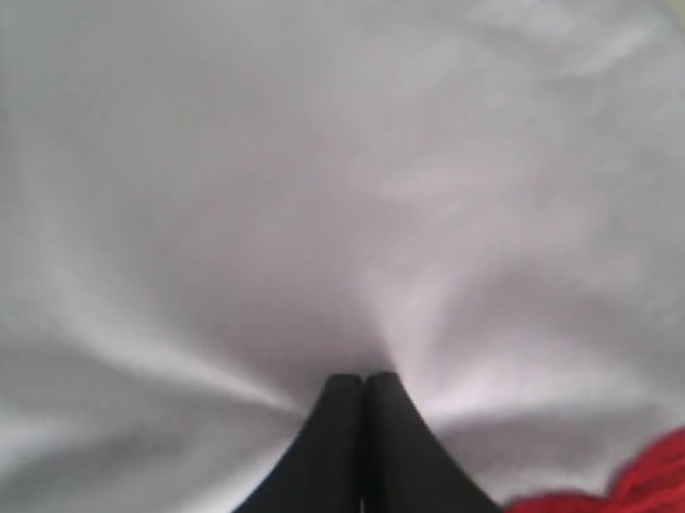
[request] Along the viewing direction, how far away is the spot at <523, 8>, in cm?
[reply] 13.7 cm
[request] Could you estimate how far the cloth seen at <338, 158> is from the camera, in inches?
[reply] 5.0 in
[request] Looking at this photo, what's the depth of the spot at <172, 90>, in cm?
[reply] 12.5 cm
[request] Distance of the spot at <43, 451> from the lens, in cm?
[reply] 11.4 cm
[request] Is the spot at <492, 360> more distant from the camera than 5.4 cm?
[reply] yes
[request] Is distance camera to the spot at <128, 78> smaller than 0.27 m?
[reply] yes
